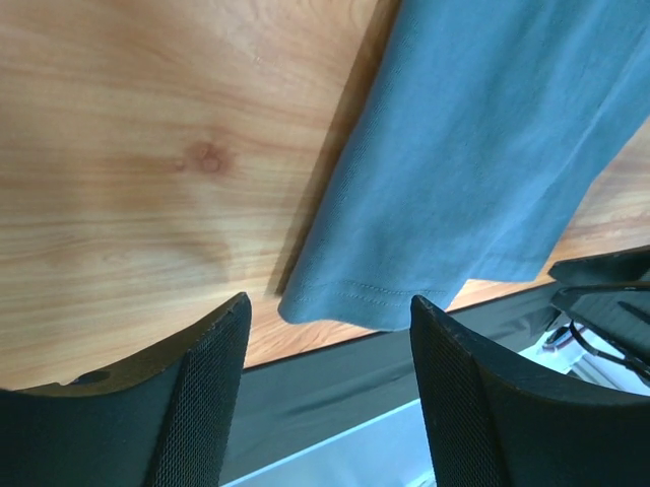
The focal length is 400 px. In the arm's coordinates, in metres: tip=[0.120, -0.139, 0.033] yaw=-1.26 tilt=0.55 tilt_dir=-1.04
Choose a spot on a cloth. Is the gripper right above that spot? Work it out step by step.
Cloth: pixel (502, 103)
Going straight down, the gripper lands at: (308, 273)
Offset right in the image ≈ 0.086 m
Offset up in the image ≈ 0.053 m
Image right, in the arm's axes = (cos(yaw), sin(yaw)) = (cos(-1.26), sin(-1.26)) = (0.306, -0.952)
Image up, in the arm's axes = (-sin(yaw), cos(yaw)) = (0.952, 0.306)
Move = offset right × image right + offset up × image up = 0.086 × (0.306, -0.952) + 0.053 × (0.952, 0.306) = (0.077, -0.066) m
Goal = tip + move = (0.120, -0.139) + (0.077, -0.066) = (0.197, -0.205) m
Length of the move = √(0.077² + (-0.066)²) = 0.101 m
Lined up (within 0.02 m)? 0.101 ≥ 0.02, so no
